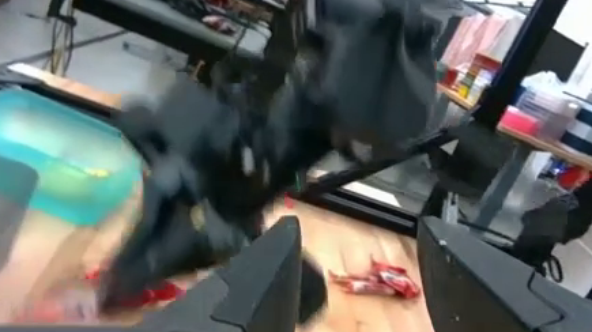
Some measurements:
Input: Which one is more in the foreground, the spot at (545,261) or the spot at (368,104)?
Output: spot at (368,104)
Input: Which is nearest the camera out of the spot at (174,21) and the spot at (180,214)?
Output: spot at (180,214)
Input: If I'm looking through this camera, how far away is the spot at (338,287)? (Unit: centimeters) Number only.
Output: 55.2
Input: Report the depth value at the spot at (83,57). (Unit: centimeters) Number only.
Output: 342.5
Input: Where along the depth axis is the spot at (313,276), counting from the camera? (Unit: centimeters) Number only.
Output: 23.1
